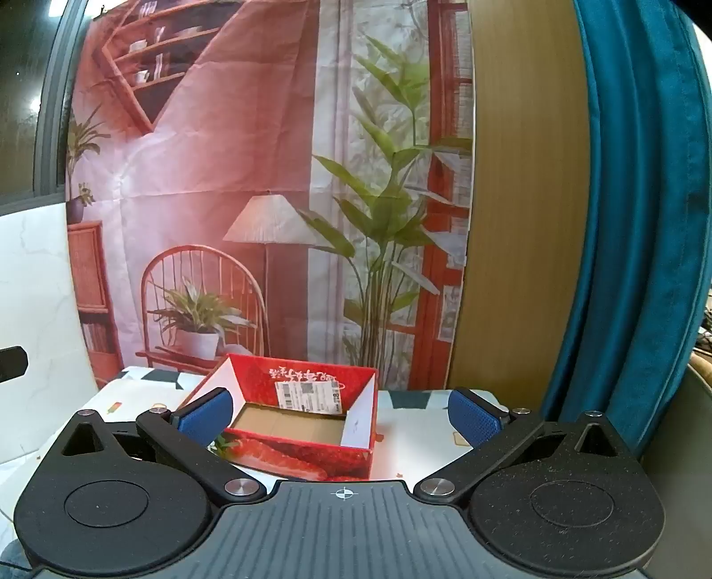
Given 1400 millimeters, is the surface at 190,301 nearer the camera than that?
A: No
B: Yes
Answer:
B
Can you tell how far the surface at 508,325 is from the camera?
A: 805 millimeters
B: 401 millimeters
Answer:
A
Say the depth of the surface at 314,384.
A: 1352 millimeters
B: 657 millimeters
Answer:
B
